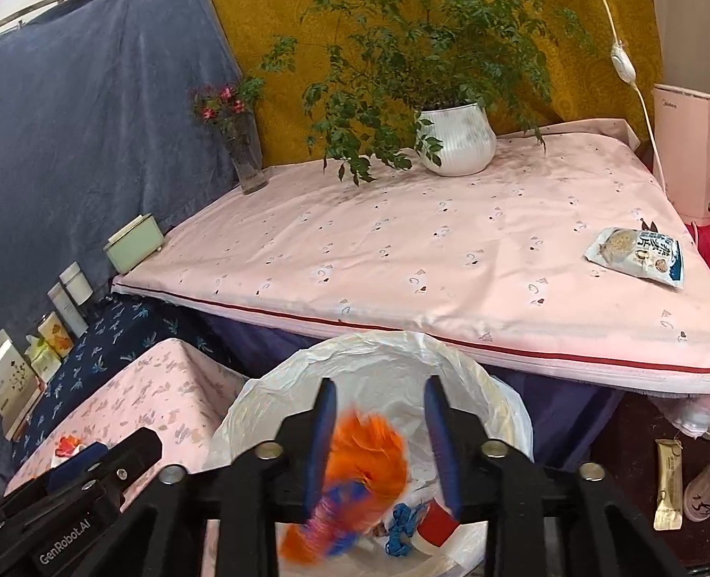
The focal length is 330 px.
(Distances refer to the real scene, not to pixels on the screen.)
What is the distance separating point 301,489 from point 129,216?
1202 millimetres

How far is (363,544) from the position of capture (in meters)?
0.33

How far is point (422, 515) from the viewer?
327 mm

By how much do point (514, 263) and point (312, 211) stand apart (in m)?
0.43

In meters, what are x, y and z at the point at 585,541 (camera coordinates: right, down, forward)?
(0.048, 0.053, 0.041)

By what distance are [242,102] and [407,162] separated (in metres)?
0.68

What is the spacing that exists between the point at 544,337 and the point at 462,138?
16.99 inches

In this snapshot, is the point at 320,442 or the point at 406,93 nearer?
the point at 320,442

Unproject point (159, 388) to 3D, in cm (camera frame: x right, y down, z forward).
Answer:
(-28.2, 13.7, 39.6)

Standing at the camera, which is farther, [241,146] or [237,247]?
[241,146]

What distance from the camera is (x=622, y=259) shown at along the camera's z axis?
0.839ft

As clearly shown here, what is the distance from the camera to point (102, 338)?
716mm

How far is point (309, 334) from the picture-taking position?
0.38 metres

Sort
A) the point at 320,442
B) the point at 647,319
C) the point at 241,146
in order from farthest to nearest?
the point at 241,146 → the point at 647,319 → the point at 320,442

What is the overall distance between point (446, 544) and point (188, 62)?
1.41 m

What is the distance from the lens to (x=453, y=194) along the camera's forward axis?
0.53 m

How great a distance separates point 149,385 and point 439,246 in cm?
45.9

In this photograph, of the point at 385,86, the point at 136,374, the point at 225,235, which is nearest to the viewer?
the point at 136,374

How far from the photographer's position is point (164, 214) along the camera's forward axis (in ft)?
3.44

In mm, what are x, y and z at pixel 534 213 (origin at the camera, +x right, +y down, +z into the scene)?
(245, -107, 399)

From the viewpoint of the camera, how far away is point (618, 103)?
46.7cm

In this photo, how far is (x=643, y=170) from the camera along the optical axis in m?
0.41

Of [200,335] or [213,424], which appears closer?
[213,424]
